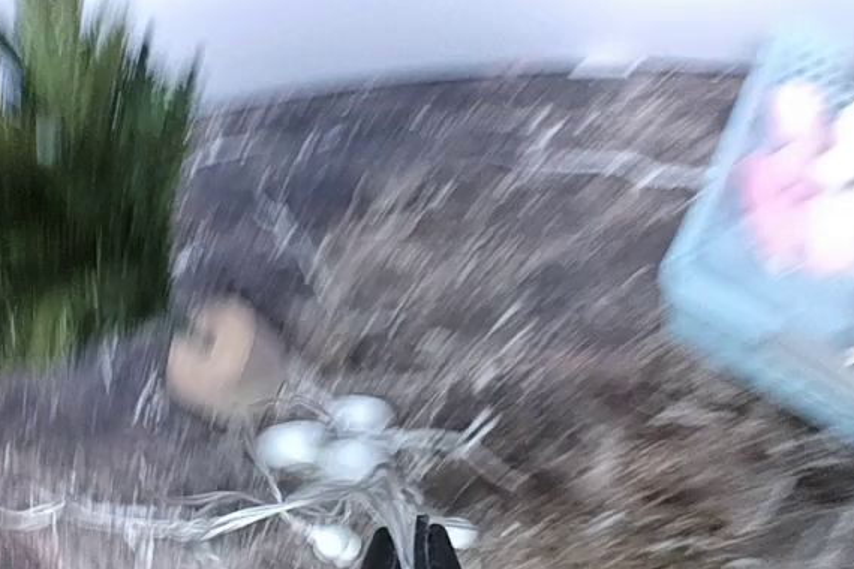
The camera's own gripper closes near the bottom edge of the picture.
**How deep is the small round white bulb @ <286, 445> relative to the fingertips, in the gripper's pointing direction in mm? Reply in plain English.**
The approach depth from the fingertips to the small round white bulb @ <286, 445> is about 205 millimetres.

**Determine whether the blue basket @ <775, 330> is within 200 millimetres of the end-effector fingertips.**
No

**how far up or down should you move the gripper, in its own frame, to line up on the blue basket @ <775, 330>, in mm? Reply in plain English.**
In the tool frame, the vertical correction needed to align with the blue basket @ <775, 330> is 65 millimetres down.

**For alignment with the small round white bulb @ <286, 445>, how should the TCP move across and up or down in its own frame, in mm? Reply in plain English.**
The in-plane displacement from the gripper axis to the small round white bulb @ <286, 445> amounts to 88 millimetres left and 168 millimetres down.

